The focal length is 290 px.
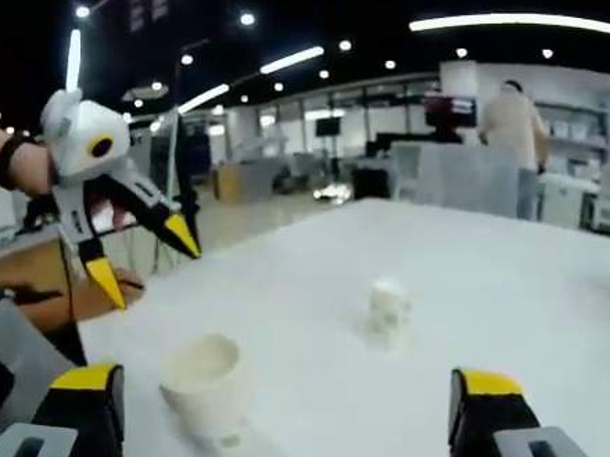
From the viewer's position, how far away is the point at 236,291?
0.549m

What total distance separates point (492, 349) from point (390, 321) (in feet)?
0.524

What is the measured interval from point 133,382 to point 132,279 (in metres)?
0.304

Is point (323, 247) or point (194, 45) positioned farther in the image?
point (323, 247)

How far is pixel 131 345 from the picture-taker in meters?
0.375

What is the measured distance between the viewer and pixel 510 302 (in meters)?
0.415

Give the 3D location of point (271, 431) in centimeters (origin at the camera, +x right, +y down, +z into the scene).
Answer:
(-3.1, 20.3, 24.3)

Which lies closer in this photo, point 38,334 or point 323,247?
point 38,334

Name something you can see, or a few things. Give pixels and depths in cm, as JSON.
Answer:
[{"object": "cup", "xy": [204, 387], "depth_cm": 17.5}]

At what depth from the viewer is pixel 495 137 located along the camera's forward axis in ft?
6.116

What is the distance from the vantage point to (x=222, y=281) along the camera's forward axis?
59.5 centimetres

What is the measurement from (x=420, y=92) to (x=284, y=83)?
8.740 feet

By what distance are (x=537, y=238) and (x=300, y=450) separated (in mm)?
873

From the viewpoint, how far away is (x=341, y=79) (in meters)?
5.317

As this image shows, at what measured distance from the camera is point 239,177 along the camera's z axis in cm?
525.1

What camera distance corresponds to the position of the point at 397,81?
5.080 m

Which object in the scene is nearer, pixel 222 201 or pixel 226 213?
pixel 226 213

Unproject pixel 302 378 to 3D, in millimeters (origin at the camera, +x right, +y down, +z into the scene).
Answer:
(0, 178, 319)
